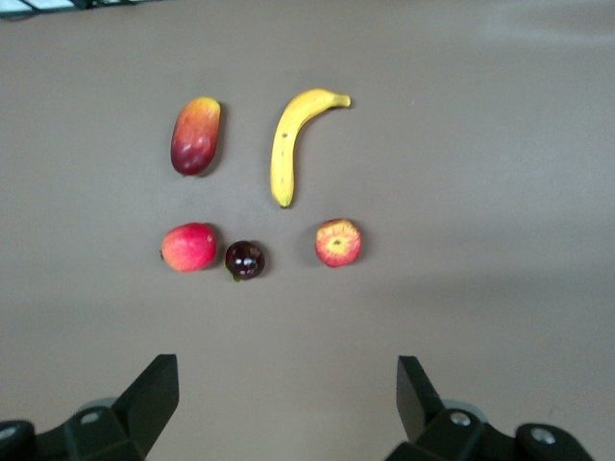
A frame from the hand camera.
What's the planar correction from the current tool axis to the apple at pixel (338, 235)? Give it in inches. Right by 2 inches, then up by 1 inch
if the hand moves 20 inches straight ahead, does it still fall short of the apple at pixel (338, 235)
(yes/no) No
